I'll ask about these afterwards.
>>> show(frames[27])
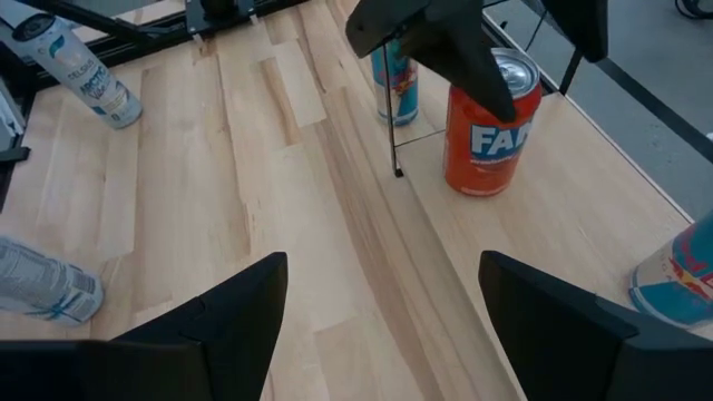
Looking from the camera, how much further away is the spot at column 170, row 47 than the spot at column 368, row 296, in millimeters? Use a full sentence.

The spot at column 170, row 47 is farther from the camera than the spot at column 368, row 296 by 292 millimetres.

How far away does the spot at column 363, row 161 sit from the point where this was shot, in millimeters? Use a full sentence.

The spot at column 363, row 161 has a depth from the camera of 443 millimetres.

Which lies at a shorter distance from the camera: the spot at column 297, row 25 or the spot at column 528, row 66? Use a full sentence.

Between the spot at column 297, row 25 and the spot at column 528, row 66, the one closer to the camera is the spot at column 528, row 66.

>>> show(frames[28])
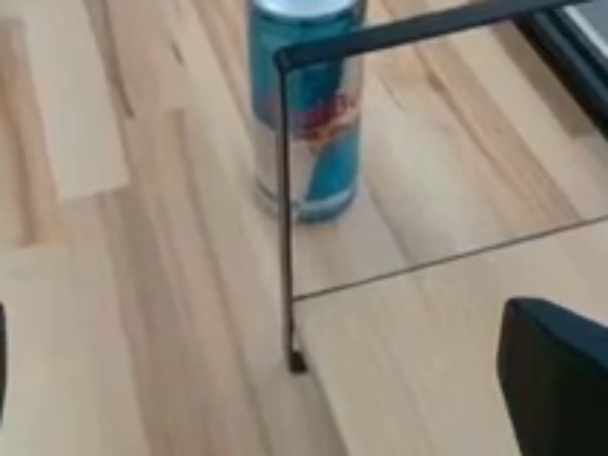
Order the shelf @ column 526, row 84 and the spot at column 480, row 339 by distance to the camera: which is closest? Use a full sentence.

Measured from the camera, the closer of the shelf @ column 526, row 84 and the spot at column 480, row 339 is the spot at column 480, row 339.

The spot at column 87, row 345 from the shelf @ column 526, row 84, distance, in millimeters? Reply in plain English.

Straight-line distance, the spot at column 87, row 345 to the shelf @ column 526, row 84: 292 millimetres.

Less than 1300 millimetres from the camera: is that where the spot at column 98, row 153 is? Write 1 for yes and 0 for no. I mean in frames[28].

1

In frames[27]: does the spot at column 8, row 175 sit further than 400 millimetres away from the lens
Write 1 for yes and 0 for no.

1

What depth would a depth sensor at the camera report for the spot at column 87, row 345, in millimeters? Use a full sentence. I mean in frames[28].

The distance between the camera and the spot at column 87, row 345 comes out to 441 millimetres.

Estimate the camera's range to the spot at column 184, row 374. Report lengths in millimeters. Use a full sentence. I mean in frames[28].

The distance between the lens and the spot at column 184, row 374 is 433 millimetres.

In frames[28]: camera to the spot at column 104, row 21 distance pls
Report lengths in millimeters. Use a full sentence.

Measured from the camera, the spot at column 104, row 21 is 599 millimetres away.

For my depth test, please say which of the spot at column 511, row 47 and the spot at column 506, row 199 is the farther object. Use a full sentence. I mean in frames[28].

Of the spot at column 511, row 47 and the spot at column 506, row 199, the one with the larger depth is the spot at column 511, row 47.

